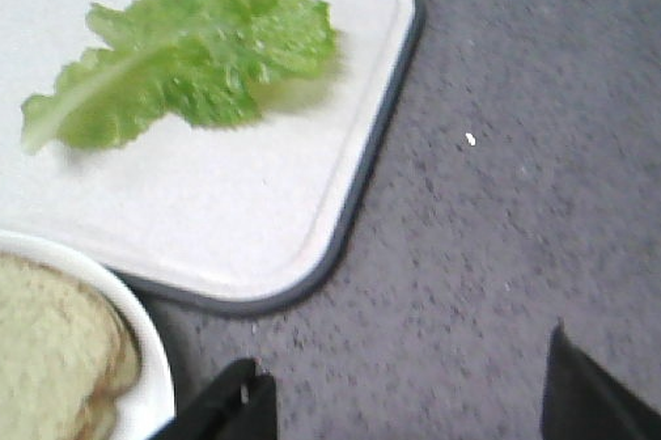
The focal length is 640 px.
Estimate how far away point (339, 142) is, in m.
0.331
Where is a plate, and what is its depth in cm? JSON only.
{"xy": [145, 406], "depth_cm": 23.7}
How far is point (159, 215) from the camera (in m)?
0.298
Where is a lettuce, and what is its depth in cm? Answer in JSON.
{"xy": [190, 53], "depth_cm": 33.0}
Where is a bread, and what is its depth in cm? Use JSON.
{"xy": [59, 356], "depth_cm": 23.7}
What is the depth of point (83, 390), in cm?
23.1
